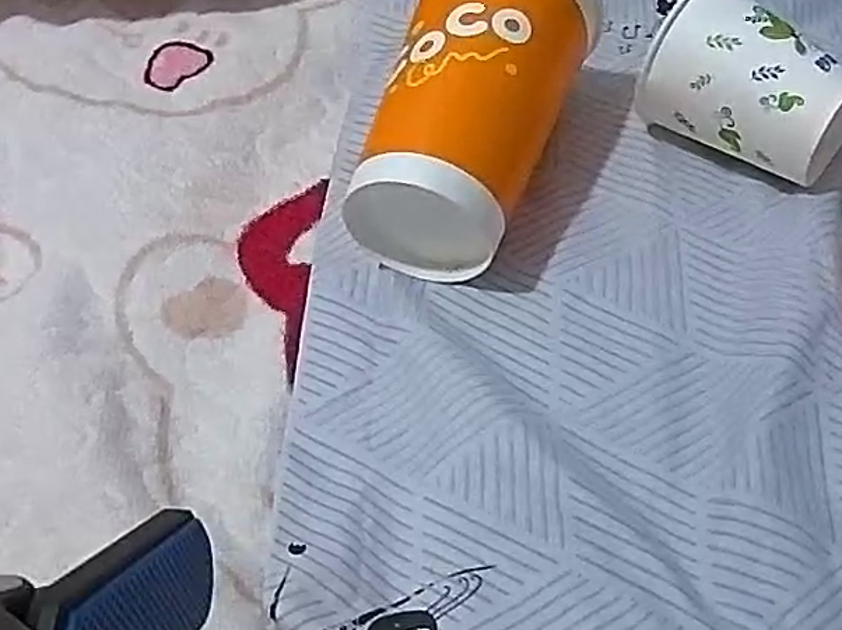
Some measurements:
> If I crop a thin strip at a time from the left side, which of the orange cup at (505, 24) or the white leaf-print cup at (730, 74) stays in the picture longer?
the white leaf-print cup
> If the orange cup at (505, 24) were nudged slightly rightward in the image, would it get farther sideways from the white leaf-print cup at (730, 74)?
no
